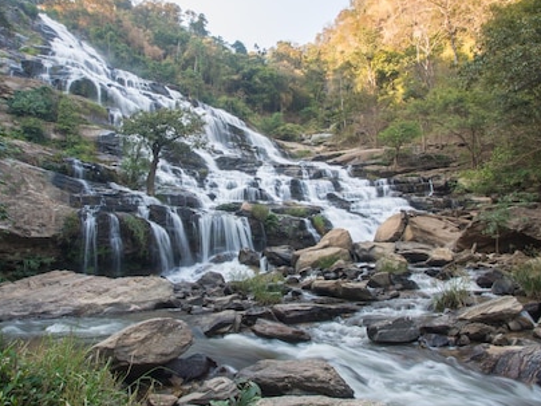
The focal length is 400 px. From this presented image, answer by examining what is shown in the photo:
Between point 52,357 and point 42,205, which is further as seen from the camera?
point 42,205

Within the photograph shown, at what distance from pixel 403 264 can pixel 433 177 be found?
13.7 m

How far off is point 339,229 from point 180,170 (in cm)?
954

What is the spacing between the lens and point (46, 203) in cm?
1013

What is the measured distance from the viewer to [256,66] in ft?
150

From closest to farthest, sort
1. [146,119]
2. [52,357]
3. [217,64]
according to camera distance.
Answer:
[52,357] → [146,119] → [217,64]

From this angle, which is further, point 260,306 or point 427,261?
point 427,261

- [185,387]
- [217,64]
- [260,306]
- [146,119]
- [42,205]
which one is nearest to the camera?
[185,387]

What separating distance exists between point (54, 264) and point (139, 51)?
36.0 meters

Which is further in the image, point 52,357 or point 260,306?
point 260,306

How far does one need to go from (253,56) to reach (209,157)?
36.1 meters

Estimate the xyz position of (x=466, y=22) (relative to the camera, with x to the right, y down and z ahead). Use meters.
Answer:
(15.78, -14.70, 32.57)

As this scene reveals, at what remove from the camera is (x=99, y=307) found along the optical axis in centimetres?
716

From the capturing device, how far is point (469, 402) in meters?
4.18

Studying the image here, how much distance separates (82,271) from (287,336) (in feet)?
21.7

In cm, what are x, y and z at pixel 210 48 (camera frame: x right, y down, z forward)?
(-694, -1781, 4480)

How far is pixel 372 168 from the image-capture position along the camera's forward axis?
24650mm

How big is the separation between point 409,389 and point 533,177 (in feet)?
45.0

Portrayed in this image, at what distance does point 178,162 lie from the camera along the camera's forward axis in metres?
20.8

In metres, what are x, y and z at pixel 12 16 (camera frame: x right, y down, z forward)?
(-20.64, -14.89, 29.93)

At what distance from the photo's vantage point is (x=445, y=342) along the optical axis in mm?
5649

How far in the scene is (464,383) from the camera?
15.1 ft

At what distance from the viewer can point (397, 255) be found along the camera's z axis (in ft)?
37.2
